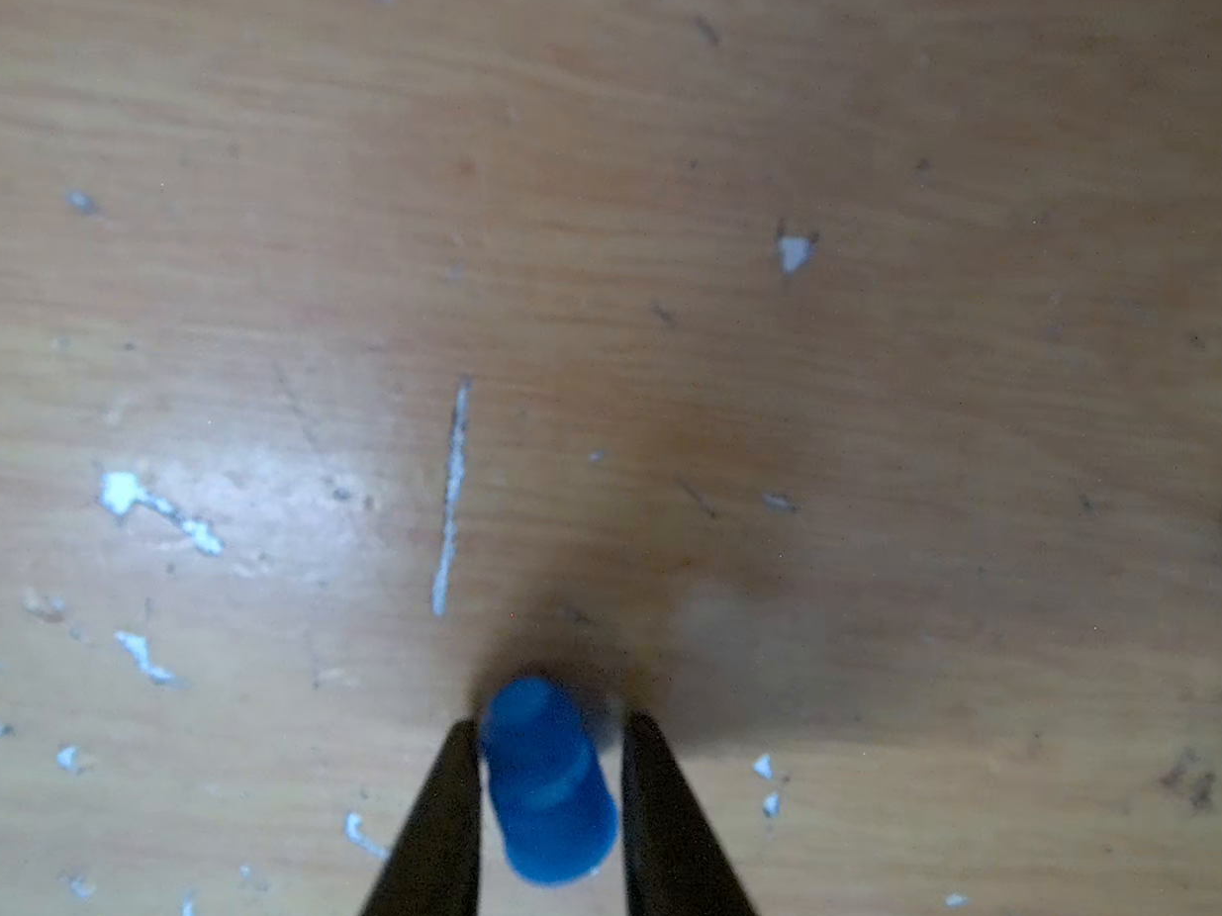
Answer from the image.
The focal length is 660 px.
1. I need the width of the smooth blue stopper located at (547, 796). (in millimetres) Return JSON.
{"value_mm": 14}
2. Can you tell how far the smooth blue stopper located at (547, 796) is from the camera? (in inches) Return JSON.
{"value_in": 3.1}
